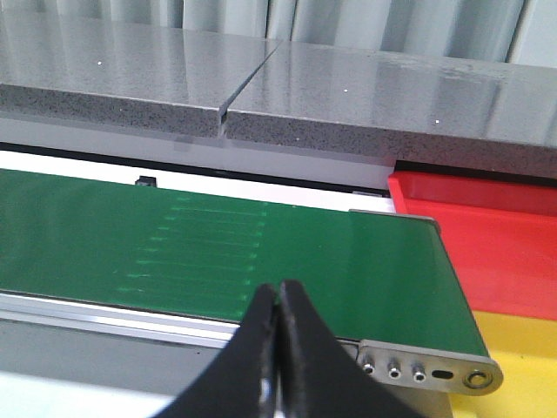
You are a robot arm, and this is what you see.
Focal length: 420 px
### If I'm looking through this camera, how far away is the surface at (205, 149)?
A. 0.57 meters B. 0.28 meters
A

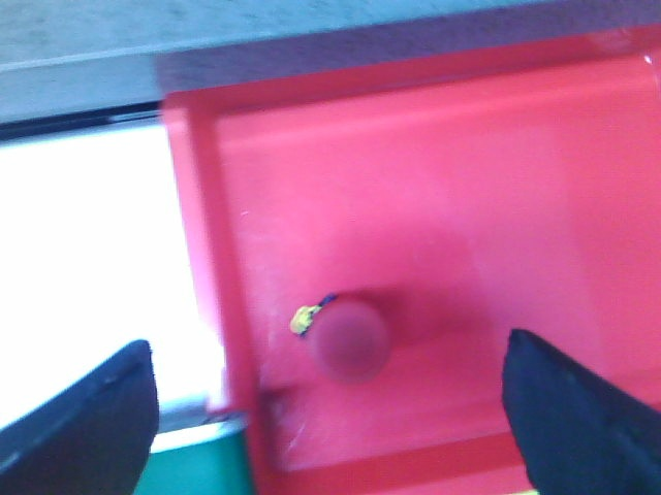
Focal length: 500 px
### If I'm looking through this camera, how far away is the surface at (599, 65)?
A. 0.33 meters B. 0.13 meters C. 0.21 meters D. 0.53 meters
A

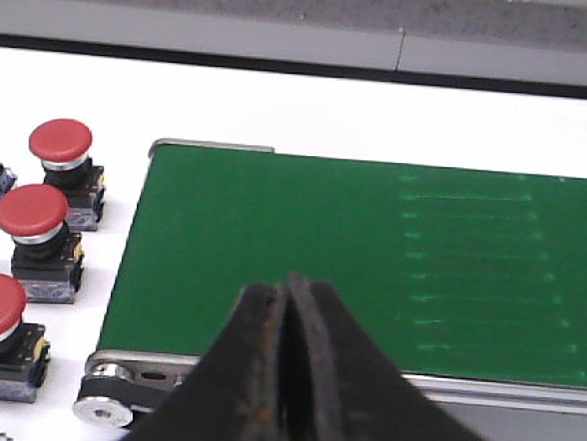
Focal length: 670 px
### If I'm looking through this camera, how far away is the surface at (453, 189)?
A. 0.43 meters B. 0.25 meters
A

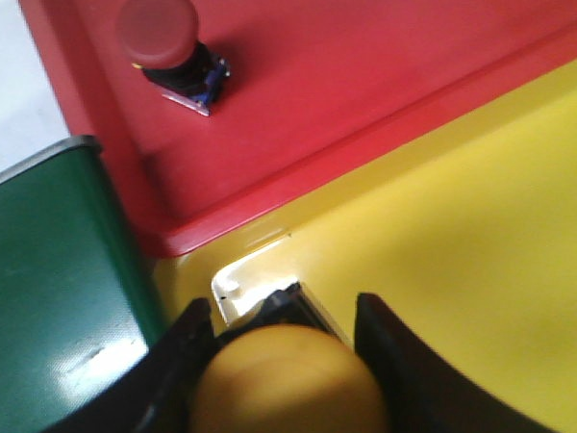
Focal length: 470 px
### If I'm looking through this camera, how far away is the surface at (474, 377)?
A. 0.26 meters B. 0.40 meters
A

